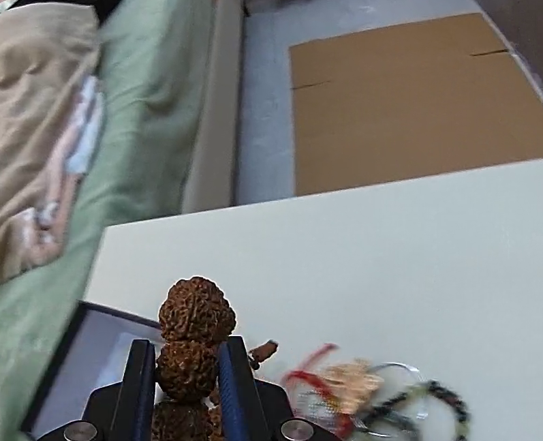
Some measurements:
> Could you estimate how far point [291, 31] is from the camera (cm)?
138 cm
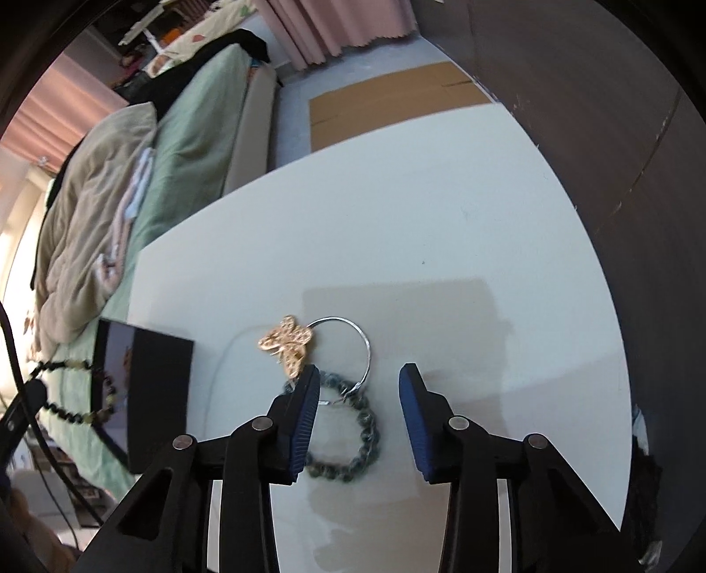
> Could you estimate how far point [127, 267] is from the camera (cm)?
30 cm
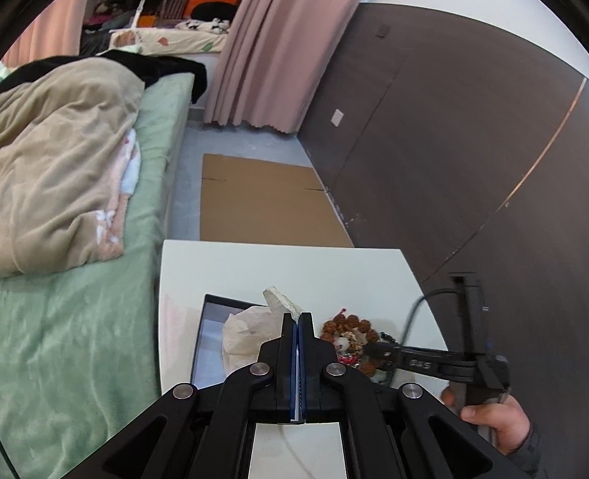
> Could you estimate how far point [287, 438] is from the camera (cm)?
20 cm
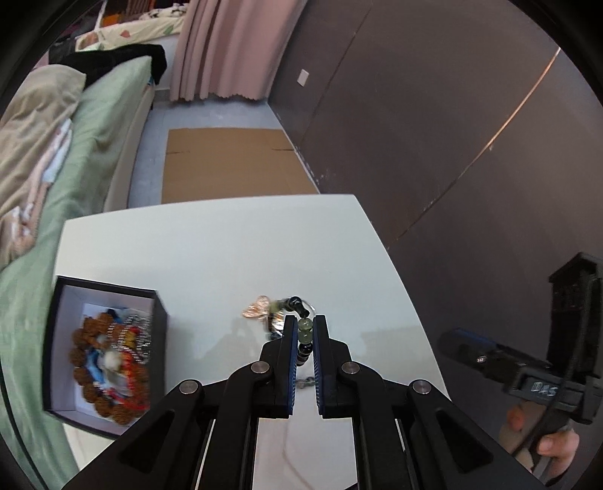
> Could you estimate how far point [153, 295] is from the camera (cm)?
14 cm
